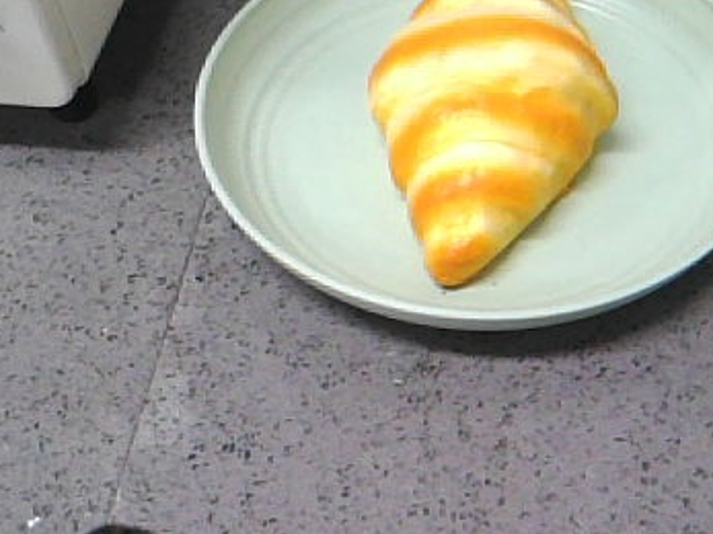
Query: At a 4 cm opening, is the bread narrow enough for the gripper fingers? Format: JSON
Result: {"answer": false}
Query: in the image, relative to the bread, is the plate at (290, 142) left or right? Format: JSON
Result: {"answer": "left"}
